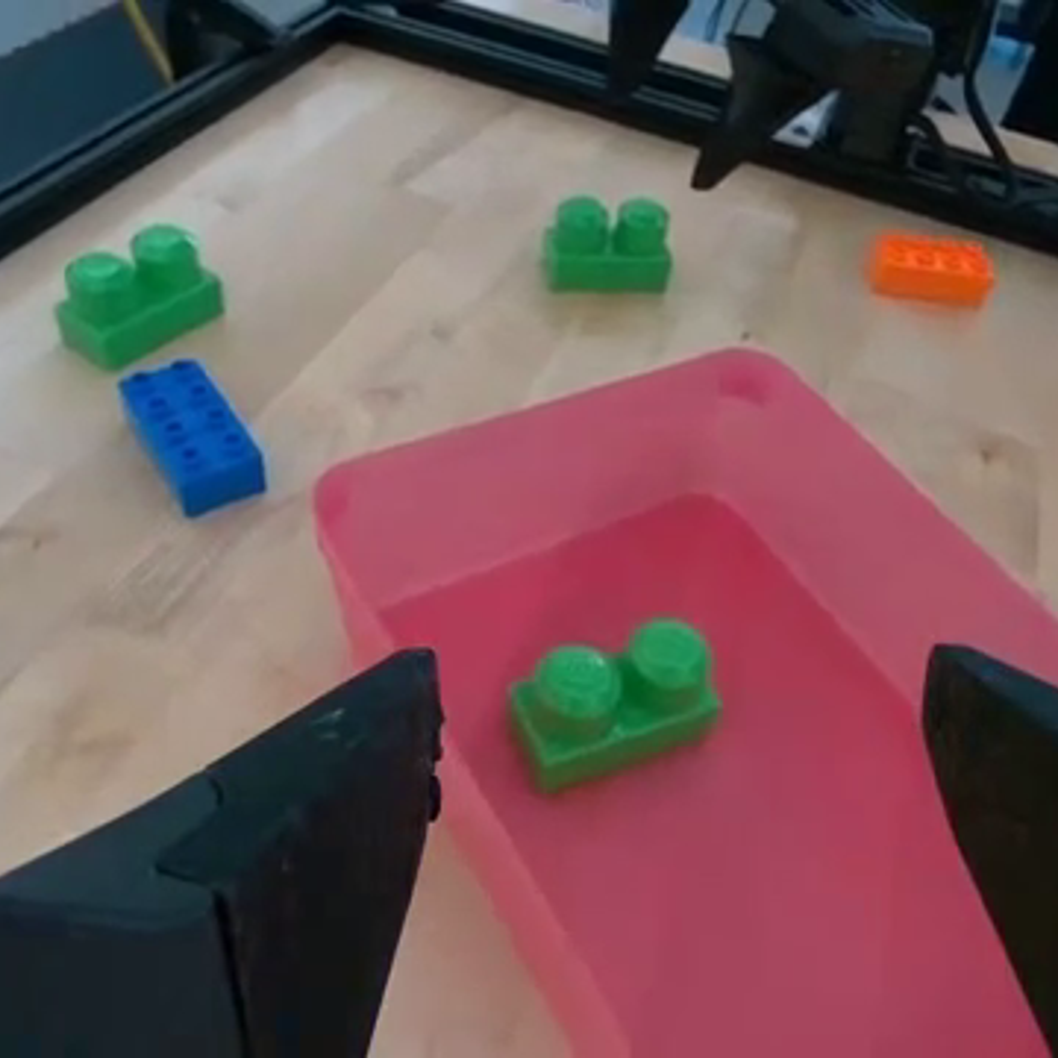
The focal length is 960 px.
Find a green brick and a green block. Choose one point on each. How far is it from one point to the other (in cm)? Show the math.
Green brick: pixel (612, 260), depth ≈ 48.0 cm
Green block: pixel (142, 298), depth ≈ 40.0 cm
Offset in the image plane ≈ 20.4 cm
Depth offset = 48.0 − 40.0 = 8.0 cm
Distance = √(offset in the image plane² + depth offset²) = √(20.4² + 8.0²) = 21.9 cm
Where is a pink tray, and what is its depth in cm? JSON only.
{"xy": [736, 897], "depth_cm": 28.4}
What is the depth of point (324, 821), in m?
0.07
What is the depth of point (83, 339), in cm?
39.3
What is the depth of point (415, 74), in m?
0.63
